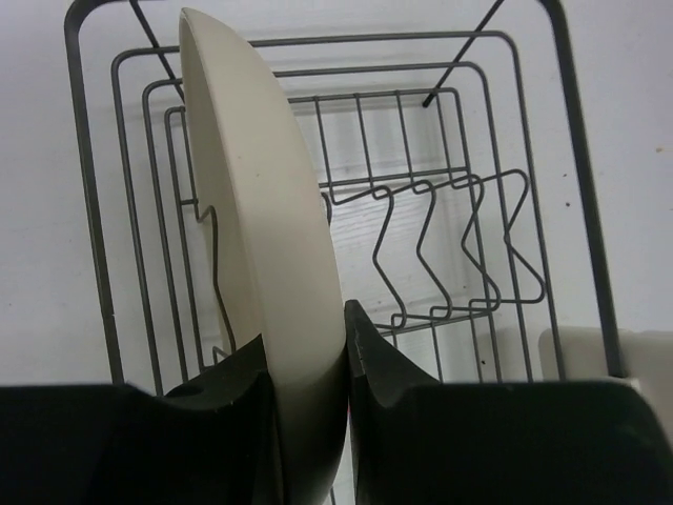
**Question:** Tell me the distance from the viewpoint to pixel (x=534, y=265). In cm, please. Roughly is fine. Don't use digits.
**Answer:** Thirty-four centimetres.

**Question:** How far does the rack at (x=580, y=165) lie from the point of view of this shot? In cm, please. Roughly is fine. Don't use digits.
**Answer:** Twenty-two centimetres.

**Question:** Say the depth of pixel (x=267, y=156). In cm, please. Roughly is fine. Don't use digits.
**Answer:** Nine centimetres.

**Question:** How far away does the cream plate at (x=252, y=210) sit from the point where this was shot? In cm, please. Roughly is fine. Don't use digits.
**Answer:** Eight centimetres.

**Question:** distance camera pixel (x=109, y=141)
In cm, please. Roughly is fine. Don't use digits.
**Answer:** Twenty-eight centimetres.

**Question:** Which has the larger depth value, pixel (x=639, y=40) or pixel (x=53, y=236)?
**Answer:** Pixel (x=639, y=40).

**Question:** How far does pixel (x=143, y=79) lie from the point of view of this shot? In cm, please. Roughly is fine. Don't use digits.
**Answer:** Twenty-nine centimetres.

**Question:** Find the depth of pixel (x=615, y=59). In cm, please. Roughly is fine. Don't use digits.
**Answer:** Thirty-seven centimetres.

